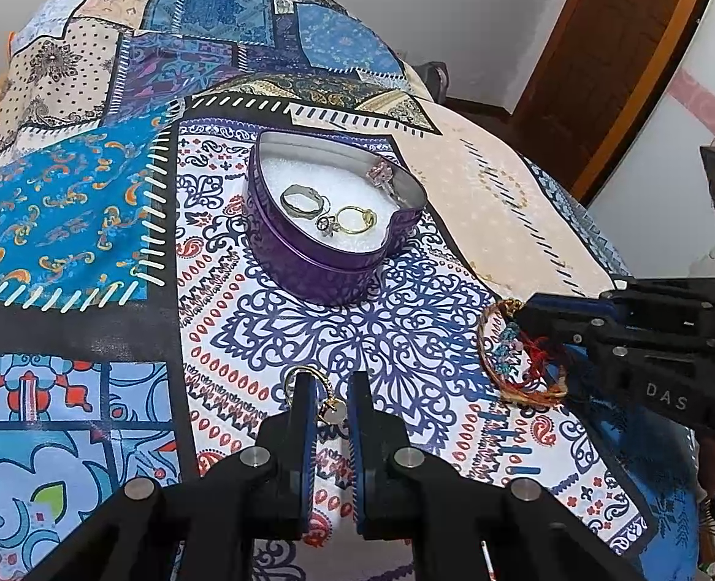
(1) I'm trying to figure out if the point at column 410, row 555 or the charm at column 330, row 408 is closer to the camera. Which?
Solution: The point at column 410, row 555 and the charm at column 330, row 408 differ in depth, and the closer of them is the point at column 410, row 555.
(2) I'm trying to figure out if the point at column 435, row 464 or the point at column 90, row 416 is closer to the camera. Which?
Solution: The point at column 435, row 464 and the point at column 90, row 416 differ in depth, and the closer of them is the point at column 435, row 464.
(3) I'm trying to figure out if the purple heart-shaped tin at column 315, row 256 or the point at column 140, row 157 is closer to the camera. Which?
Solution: The purple heart-shaped tin at column 315, row 256 and the point at column 140, row 157 differ in depth, and the closer of them is the purple heart-shaped tin at column 315, row 256.
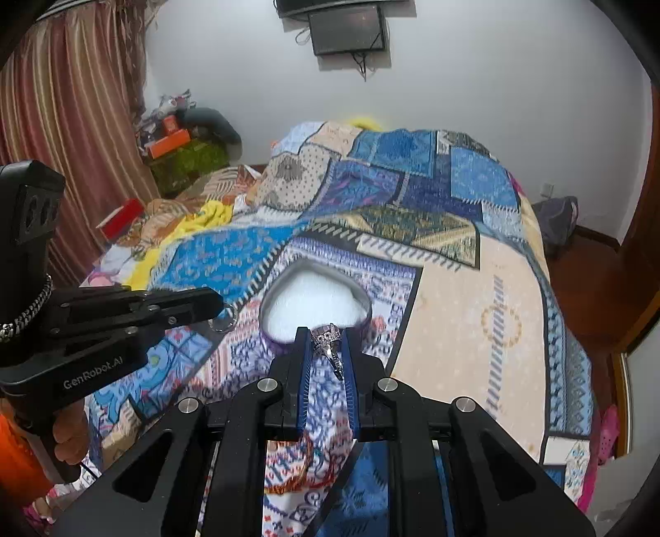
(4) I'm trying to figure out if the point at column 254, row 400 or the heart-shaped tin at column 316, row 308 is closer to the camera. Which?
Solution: The point at column 254, row 400 and the heart-shaped tin at column 316, row 308 differ in depth, and the closer of them is the point at column 254, row 400.
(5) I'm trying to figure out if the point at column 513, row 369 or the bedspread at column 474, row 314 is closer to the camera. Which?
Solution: The point at column 513, row 369 and the bedspread at column 474, row 314 differ in depth, and the closer of them is the point at column 513, row 369.
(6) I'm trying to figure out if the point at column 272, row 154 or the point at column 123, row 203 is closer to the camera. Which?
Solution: The point at column 272, row 154 and the point at column 123, row 203 differ in depth, and the closer of them is the point at column 272, row 154.
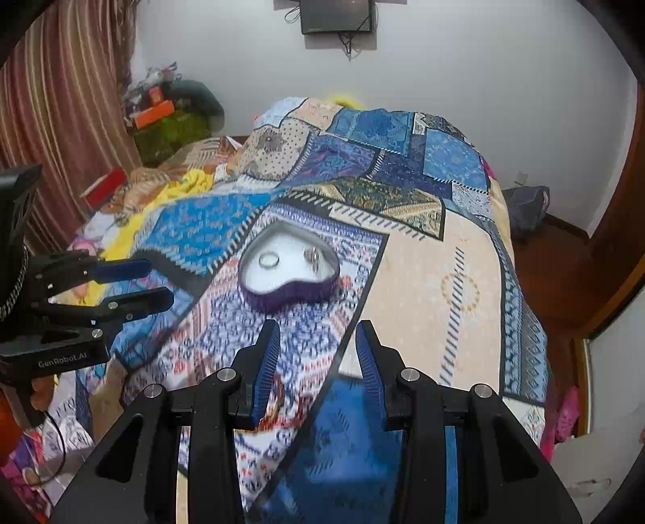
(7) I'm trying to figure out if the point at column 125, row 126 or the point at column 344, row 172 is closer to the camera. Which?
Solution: The point at column 125, row 126 and the point at column 344, row 172 differ in depth, and the closer of them is the point at column 344, row 172.
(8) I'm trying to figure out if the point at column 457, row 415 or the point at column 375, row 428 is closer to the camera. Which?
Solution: The point at column 457, row 415 and the point at column 375, row 428 differ in depth, and the closer of them is the point at column 457, row 415.
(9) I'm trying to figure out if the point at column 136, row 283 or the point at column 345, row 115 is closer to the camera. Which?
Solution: The point at column 136, row 283 and the point at column 345, row 115 differ in depth, and the closer of them is the point at column 136, row 283.
